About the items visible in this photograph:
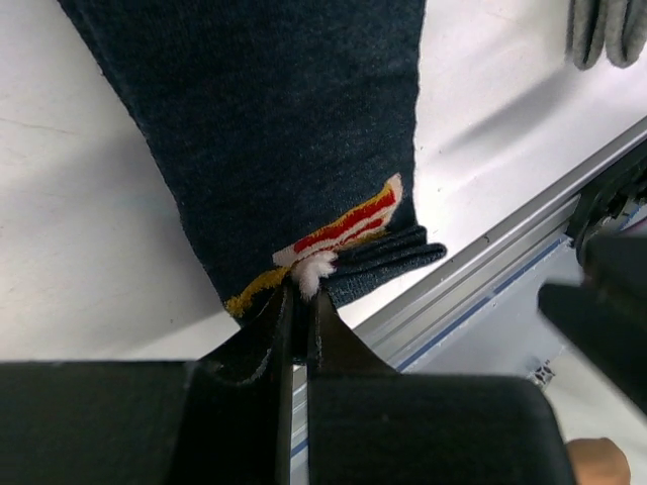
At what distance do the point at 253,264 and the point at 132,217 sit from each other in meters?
0.036

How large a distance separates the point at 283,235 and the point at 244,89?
0.147 ft

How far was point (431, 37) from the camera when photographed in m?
0.126

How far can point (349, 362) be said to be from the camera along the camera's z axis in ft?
0.258

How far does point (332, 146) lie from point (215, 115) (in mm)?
34

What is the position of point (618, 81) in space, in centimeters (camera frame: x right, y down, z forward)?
(16.7, -9.3, 22.1)

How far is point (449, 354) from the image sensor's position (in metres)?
0.320

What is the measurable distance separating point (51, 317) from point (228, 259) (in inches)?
1.98

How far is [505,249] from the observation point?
0.268 m

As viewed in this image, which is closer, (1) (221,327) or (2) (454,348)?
(1) (221,327)

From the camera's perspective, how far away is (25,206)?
0.087 meters

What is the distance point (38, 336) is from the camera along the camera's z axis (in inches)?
4.26

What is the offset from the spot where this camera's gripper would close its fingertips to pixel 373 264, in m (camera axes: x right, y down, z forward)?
(0.025, -0.010, 0.000)

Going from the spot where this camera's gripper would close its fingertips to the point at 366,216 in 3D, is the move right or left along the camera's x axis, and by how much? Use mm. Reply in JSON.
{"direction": "right", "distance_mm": 21}

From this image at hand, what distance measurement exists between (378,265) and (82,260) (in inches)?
3.84

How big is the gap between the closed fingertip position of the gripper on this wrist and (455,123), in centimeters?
9.0

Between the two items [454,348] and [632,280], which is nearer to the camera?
[632,280]

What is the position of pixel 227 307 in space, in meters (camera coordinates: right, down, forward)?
(-0.030, 0.020, 0.128)

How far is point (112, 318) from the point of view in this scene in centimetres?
11.9

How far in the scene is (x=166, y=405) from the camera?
32 mm

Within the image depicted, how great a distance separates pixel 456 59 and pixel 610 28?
0.066 meters

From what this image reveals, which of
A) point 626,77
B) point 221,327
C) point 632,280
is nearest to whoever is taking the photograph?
point 632,280

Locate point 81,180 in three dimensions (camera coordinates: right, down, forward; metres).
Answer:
(-0.056, -0.015, 0.091)

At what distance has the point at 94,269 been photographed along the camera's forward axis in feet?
0.347

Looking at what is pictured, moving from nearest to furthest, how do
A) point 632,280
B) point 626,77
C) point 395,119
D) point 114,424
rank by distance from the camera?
point 114,424 < point 632,280 < point 395,119 < point 626,77

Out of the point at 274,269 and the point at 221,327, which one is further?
the point at 221,327

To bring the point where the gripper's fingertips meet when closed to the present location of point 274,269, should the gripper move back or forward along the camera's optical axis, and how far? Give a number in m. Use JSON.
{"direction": "back", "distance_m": 0.023}
